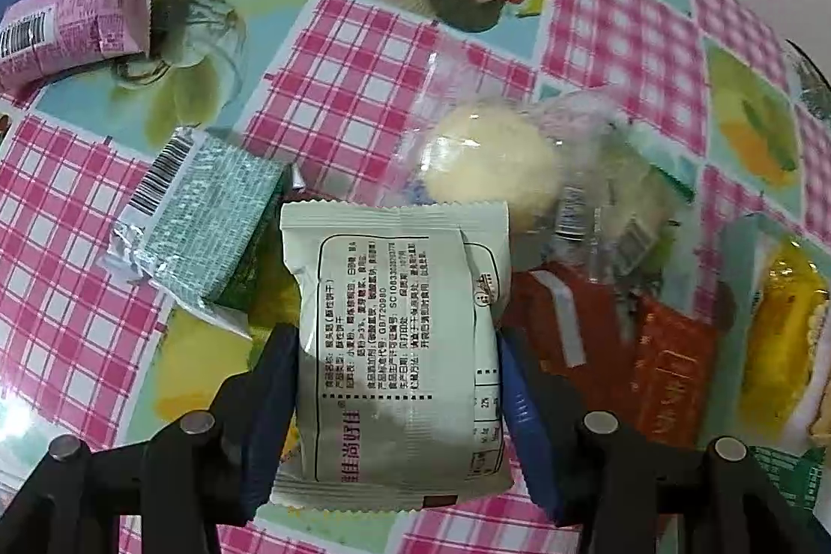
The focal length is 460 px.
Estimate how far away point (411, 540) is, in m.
0.15
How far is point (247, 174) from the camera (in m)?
0.16
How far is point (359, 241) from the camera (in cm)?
12.1
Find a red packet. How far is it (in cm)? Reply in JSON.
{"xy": [569, 325], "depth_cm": 17.0}
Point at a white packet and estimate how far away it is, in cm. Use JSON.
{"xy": [396, 348], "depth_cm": 10.3}
